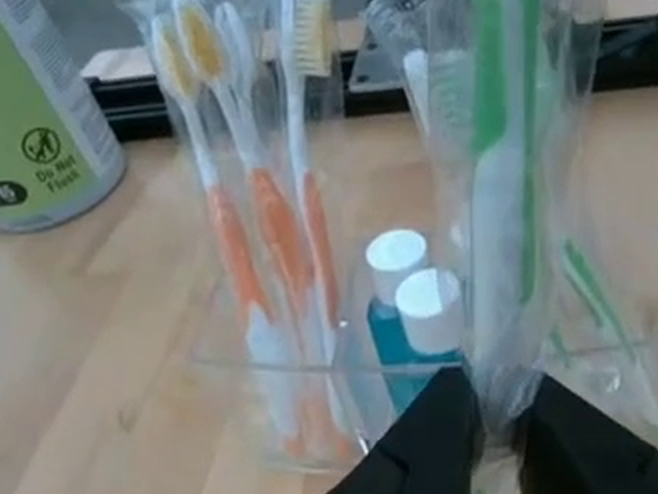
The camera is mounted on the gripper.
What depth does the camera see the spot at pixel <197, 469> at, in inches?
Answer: 12 inches
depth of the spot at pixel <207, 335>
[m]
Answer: 0.37 meters
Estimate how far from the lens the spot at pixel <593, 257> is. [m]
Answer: 0.32 meters
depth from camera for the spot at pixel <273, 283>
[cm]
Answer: 26 centimeters
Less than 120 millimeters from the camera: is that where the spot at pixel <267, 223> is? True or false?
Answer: false
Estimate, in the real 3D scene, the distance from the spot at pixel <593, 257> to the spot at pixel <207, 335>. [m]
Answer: 0.21 meters
